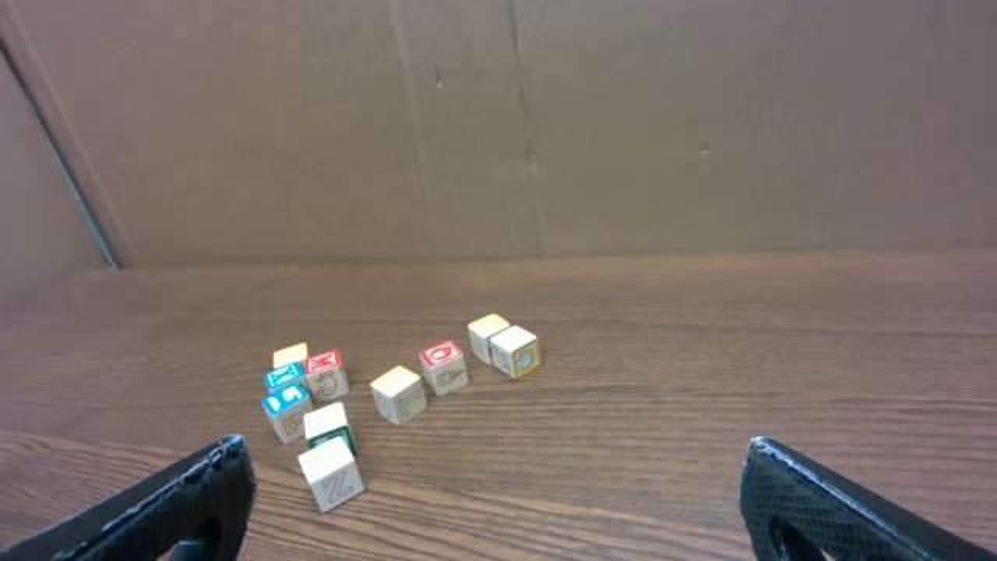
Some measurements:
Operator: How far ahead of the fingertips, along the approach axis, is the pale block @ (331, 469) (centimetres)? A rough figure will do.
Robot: Roughly 17 centimetres
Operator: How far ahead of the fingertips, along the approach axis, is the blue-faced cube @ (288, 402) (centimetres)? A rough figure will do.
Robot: Roughly 25 centimetres
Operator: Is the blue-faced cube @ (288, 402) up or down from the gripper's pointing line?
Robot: Down
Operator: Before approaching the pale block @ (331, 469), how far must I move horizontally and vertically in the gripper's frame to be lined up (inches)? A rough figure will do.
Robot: Left: 4 inches, then down: 7 inches
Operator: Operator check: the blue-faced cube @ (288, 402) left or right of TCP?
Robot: Left
